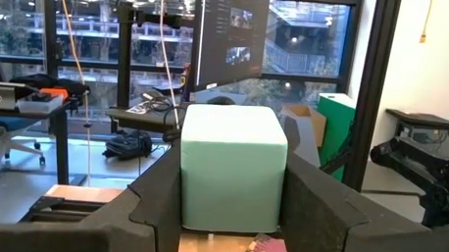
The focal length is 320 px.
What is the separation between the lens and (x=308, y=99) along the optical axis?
143.13 inches

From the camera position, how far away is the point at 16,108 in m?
1.791

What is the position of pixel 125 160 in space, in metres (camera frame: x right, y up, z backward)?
(-0.961, -0.332, -3.033)

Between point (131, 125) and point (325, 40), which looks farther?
point (325, 40)

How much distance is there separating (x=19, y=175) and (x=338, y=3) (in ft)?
11.606

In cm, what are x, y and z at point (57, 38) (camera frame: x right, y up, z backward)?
(-178.2, 92.7, -319.2)

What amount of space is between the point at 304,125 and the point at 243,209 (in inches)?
54.65

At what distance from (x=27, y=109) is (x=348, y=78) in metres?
3.092

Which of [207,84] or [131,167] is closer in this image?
[207,84]

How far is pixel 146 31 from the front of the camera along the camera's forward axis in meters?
3.110

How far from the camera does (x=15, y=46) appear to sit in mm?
3186

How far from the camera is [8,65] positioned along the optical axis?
3.220 metres

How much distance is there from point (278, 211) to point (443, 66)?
129.41 inches

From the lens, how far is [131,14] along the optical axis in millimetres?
1106

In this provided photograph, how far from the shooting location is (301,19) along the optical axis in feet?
11.200

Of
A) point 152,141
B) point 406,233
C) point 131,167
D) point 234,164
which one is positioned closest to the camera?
point 406,233

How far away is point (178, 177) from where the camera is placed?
0.084m
